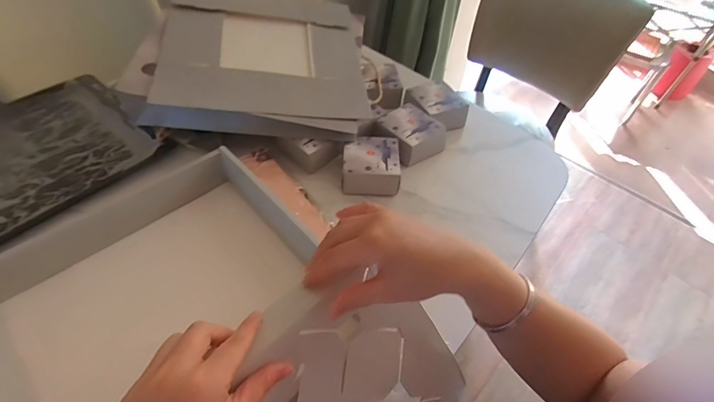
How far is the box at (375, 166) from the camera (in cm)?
58.6
